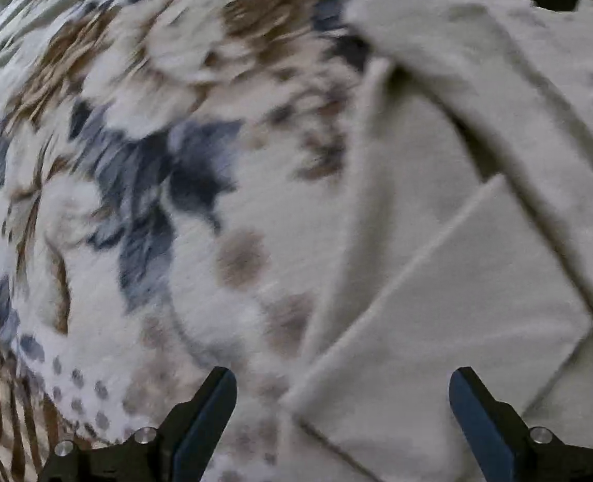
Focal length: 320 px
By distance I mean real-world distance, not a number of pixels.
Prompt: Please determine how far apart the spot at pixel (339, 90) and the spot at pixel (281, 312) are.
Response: Around 0.110 m.

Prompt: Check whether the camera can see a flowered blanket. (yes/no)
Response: Yes.

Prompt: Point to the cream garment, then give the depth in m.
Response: (442, 293), 0.120 m

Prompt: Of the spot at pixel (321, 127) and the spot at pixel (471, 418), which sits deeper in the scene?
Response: The spot at pixel (321, 127).

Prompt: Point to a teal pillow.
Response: I don't see any teal pillow in this image.

